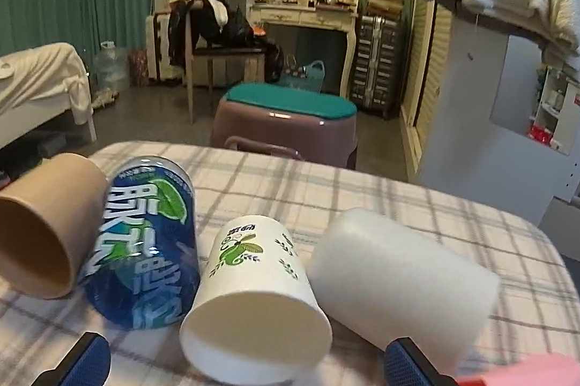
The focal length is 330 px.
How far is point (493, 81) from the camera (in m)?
0.76
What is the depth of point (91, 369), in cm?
9.1
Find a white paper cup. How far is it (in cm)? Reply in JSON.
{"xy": [255, 325], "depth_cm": 14.4}
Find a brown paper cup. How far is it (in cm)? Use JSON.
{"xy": [50, 197], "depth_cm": 18.1}
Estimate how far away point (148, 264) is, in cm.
15.8
